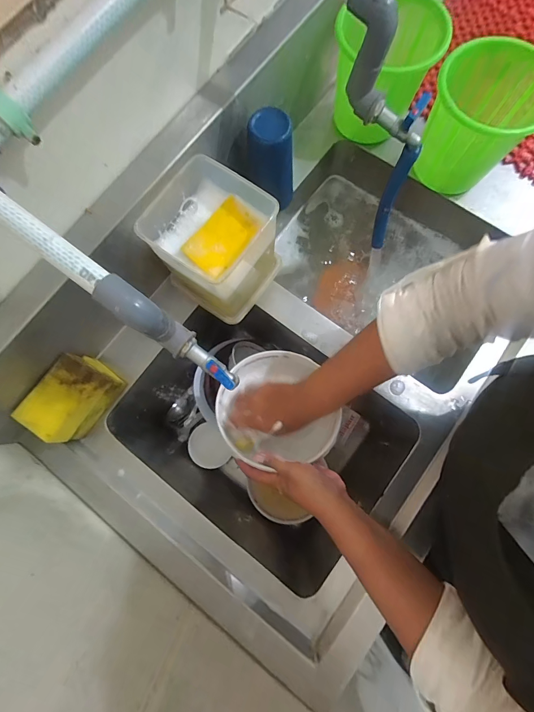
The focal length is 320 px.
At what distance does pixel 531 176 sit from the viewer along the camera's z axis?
1.882 ft

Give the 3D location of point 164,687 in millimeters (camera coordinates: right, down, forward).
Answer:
(-99, 322, 315)

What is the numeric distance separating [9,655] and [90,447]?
27.9 centimetres

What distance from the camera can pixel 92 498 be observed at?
475 mm

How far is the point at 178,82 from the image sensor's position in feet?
1.277

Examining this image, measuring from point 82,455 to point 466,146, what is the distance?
719mm

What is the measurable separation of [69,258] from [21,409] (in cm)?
28.9

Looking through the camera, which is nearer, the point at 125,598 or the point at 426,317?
the point at 426,317

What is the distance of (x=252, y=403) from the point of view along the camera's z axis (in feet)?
1.370

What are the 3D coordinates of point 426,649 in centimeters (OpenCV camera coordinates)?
(14.2, 26.1, 28.7)

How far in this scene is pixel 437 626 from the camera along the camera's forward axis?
0.963 ft

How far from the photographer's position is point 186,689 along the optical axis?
330mm

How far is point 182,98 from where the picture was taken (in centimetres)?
40.5

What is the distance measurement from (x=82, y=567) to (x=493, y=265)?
0.516m

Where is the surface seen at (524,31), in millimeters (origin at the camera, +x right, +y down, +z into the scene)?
(527, -664, 653)

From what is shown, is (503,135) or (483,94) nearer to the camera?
(503,135)

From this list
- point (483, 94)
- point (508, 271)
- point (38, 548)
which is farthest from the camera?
point (483, 94)

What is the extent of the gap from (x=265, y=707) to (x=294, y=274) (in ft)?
2.092

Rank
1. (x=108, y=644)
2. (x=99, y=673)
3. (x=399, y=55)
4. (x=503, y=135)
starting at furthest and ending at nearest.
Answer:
(x=399, y=55)
(x=503, y=135)
(x=108, y=644)
(x=99, y=673)

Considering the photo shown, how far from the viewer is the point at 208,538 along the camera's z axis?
18.50 inches

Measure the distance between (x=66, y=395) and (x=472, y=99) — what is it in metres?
0.803

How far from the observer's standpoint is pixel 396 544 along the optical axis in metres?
0.355

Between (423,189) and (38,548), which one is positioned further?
(423,189)
